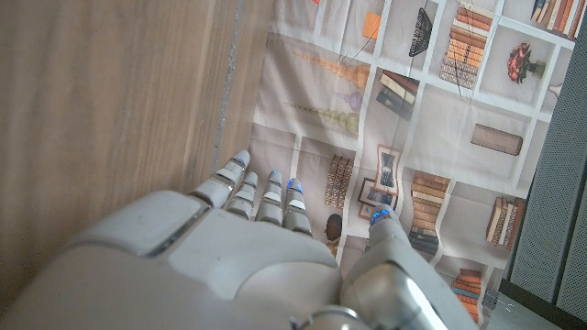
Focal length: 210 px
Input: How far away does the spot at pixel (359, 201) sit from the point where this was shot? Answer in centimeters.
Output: It's roughly 56.7 centimeters from the lens.
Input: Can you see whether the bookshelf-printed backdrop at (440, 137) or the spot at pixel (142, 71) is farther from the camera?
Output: That's the bookshelf-printed backdrop at (440, 137).
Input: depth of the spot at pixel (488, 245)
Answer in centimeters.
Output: 61.6 centimeters, roughly.
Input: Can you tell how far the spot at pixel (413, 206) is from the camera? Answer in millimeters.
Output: About 579 millimeters.
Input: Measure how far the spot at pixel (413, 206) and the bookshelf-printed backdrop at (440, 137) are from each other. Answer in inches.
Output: ~7.4 inches
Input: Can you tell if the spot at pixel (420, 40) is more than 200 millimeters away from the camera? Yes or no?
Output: yes
